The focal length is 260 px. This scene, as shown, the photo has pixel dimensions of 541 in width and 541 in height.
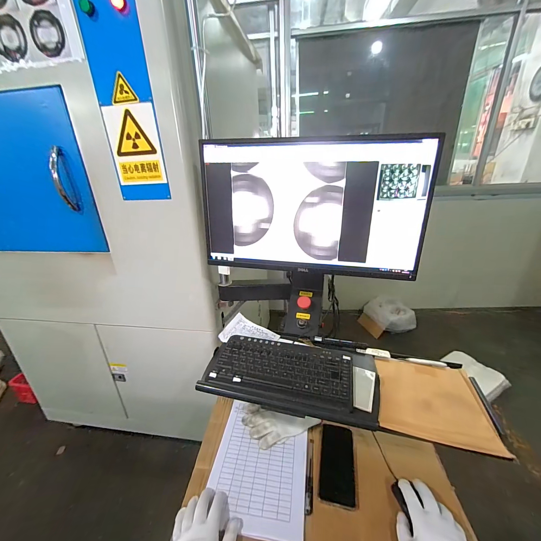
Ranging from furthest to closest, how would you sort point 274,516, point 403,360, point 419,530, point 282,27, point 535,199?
point 535,199 > point 282,27 > point 403,360 > point 274,516 > point 419,530

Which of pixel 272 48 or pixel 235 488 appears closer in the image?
pixel 235 488

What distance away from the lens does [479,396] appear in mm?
532

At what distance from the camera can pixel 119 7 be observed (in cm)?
57.7

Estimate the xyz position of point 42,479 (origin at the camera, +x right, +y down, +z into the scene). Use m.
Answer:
(-1.092, 1.002, 1.225)

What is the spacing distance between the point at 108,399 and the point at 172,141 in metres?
1.172

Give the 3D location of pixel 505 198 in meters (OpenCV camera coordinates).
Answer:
(1.896, -0.583, 2.061)

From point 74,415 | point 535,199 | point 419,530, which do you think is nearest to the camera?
point 419,530

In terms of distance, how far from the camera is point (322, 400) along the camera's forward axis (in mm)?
516

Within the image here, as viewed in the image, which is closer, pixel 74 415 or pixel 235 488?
pixel 235 488

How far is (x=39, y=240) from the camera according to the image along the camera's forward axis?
1329mm

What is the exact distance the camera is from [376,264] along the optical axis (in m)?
0.631

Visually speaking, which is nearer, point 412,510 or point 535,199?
point 412,510

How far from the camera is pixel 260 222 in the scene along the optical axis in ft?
2.171

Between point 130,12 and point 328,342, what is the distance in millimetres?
917

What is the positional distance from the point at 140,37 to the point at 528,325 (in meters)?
2.633

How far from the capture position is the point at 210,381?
0.569m

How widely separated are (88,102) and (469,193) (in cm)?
214.9

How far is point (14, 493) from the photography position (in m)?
1.152

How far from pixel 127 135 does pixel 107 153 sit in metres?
0.090

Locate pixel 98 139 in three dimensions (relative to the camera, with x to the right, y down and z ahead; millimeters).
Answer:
(-479, -364, 711)

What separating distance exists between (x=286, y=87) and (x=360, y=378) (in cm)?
169.9

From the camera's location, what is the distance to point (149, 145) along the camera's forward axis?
69.9 centimetres
